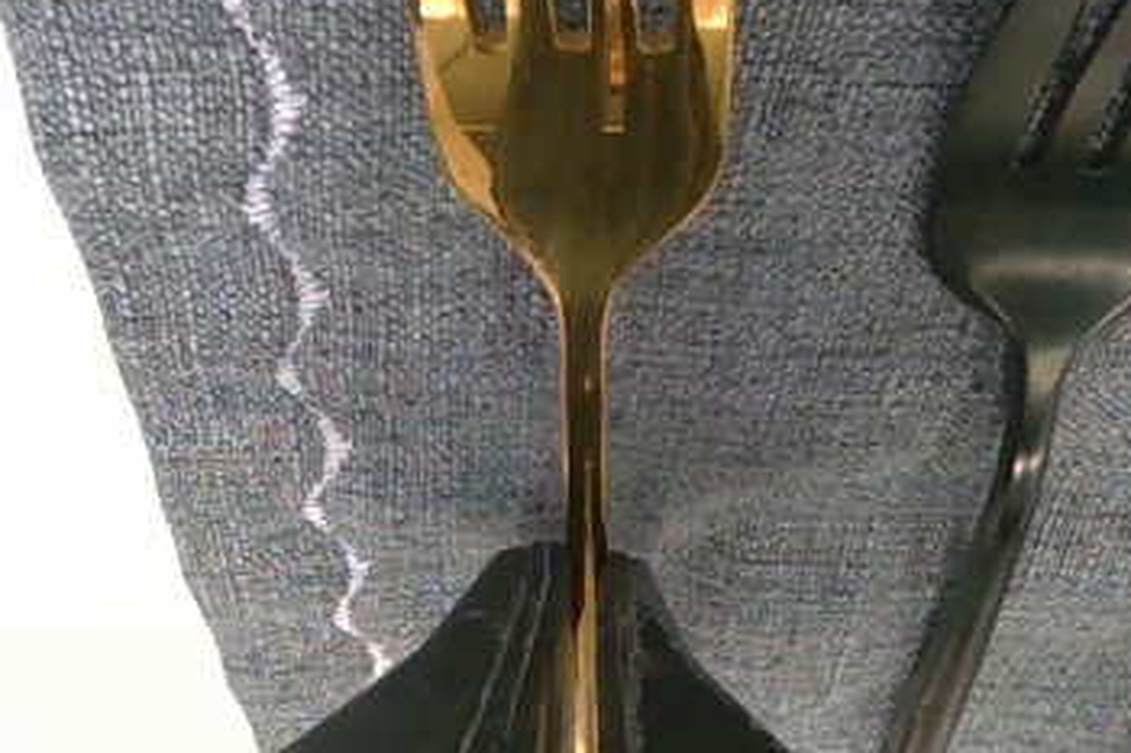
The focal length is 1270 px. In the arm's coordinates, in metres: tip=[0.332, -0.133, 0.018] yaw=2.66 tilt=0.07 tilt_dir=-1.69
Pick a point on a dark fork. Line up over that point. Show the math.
Dark fork: pixel (1087, 185)
Spot straight below the gripper: (587, 542)
Offset right in the picture ≈ 0.045 m
Offset up in the picture ≈ 0.054 m
Picture right, in the arm's axes = (cos(yaw), sin(yaw)) = (cos(2.66), sin(2.66)) = (-0.886, 0.463)
Picture up, in the arm's axes = (-sin(yaw), cos(yaw)) = (-0.463, -0.886)
Move = offset right * picture right + offset up * picture up = 0.045 * (-0.886, 0.463) + 0.054 * (-0.463, -0.886) = (-0.065, -0.027) m
Goal = tip + move = (0.332, -0.133) + (-0.065, -0.027) = (0.267, -0.160) m
Length of the move = sqrt((-0.065)^2 + (-0.027)^2) = 0.070 m
Lined up already (within 0.02 m)? 0.070 >= 0.02, so no
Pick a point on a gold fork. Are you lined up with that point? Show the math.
Gold fork: pixel (580, 130)
Spot straight below the gripper: (587, 542)
Offset right in the picture ≈ 0.002 m
Offset up in the picture ≈ 0.062 m
Picture right, in the arm's axes = (cos(yaw), sin(yaw)) = (cos(2.66), sin(2.66)) = (-0.886, 0.463)
Picture up, in the arm's axes = (-sin(yaw), cos(yaw)) = (-0.463, -0.886)
Move = offset right * picture right + offset up * picture up = 0.002 * (-0.886, 0.463) + 0.062 * (-0.463, -0.886) = (-0.030, -0.054) m
Goal = tip + move = (0.332, -0.133) + (-0.030, -0.054) = (0.302, -0.187) m
Length of the move = sqrt((-0.030)^2 + (-0.054)^2) = 0.062 m
Lined up (within 0.02 m)? 0.062 >= 0.02, so no
